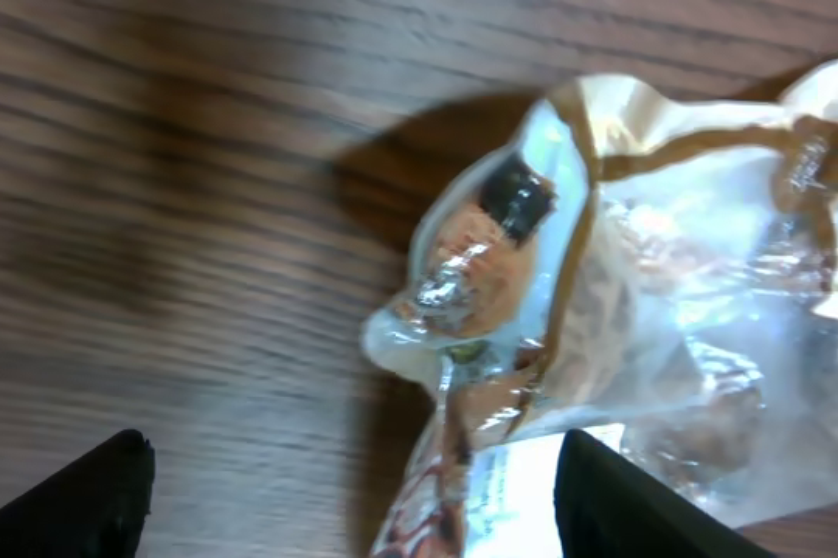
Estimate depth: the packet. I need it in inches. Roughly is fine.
It's 4 in away.

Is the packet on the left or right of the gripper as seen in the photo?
The packet? right.

